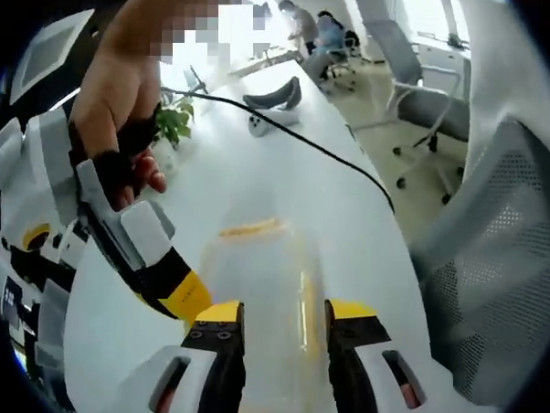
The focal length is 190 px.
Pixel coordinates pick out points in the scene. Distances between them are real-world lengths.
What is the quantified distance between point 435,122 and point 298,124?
0.788m

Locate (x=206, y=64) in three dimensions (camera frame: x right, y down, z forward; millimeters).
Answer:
(-1753, -3587, 3716)

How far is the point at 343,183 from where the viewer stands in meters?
0.273

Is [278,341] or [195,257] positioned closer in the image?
[278,341]

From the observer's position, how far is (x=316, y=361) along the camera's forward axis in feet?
0.466

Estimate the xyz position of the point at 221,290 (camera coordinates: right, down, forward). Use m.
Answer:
(-0.071, 0.109, 0.232)

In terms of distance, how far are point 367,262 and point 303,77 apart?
85.4 cm

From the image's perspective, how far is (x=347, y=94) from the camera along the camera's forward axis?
211.5 centimetres

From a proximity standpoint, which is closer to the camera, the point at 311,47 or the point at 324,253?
the point at 324,253

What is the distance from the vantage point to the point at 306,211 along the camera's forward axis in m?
0.265

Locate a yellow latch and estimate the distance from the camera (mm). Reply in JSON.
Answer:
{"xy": [250, 228], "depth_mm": 282}

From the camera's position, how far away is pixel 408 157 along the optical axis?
45.60 inches

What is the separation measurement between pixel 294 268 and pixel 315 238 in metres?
0.046

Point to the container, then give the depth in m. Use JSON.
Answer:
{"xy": [264, 312], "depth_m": 0.196}

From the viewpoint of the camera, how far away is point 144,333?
0.218 meters

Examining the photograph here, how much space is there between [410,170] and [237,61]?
4627 millimetres

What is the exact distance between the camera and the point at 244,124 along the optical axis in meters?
0.555

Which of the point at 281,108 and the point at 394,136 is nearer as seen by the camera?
the point at 281,108

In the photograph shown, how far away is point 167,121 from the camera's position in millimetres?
488

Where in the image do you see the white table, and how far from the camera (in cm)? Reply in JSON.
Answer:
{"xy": [351, 211], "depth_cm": 23.8}
